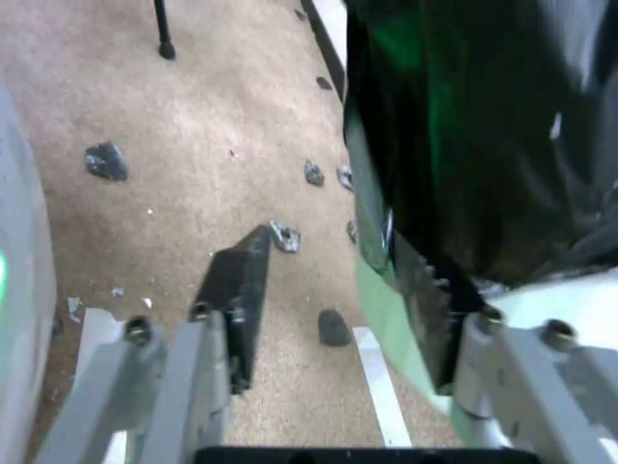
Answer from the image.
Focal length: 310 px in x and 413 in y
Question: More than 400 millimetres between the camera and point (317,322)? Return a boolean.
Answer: True

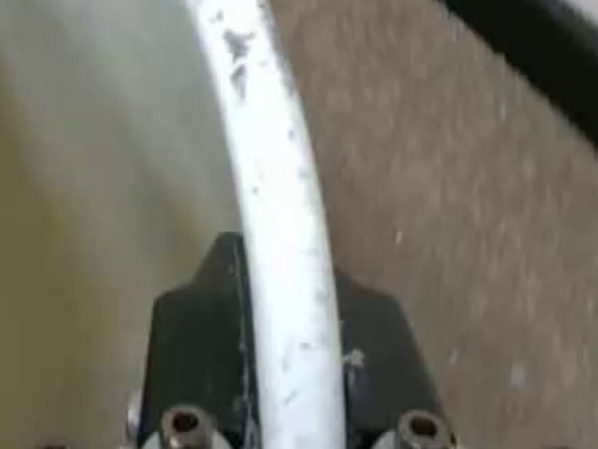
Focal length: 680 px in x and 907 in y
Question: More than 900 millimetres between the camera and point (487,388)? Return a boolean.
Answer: False

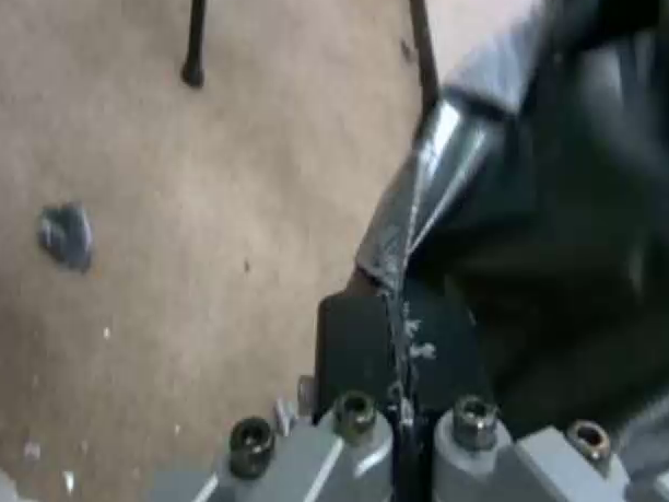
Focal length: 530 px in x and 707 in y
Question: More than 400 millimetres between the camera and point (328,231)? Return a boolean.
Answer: True

